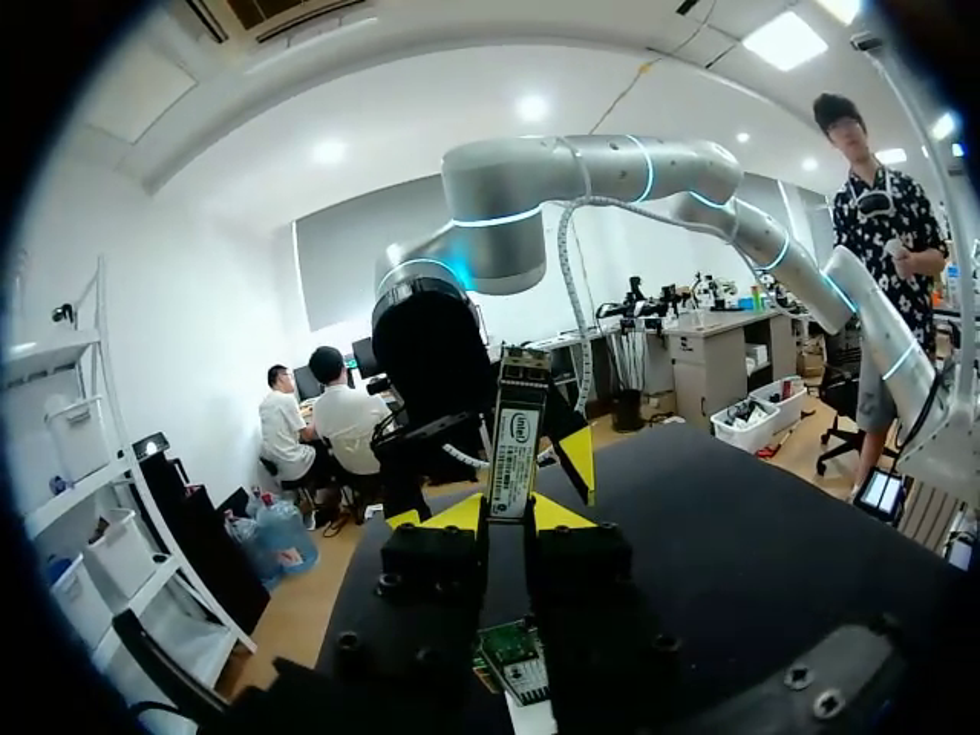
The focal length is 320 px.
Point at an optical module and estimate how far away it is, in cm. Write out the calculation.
Location: (512, 438)
Opposite edges: (495, 433), (539, 438)
Span in the image = √((539 − 495)² + (438 − 433)²) = 44 px
Actual span ≈ 1.5 cm
Distance = focal length × actual span ÷ span in the image = 320 × 1.5 ÷ 44 = 10.9 cm
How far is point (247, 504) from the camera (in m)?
1.577
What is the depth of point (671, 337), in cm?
188.0
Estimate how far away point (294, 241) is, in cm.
255.6
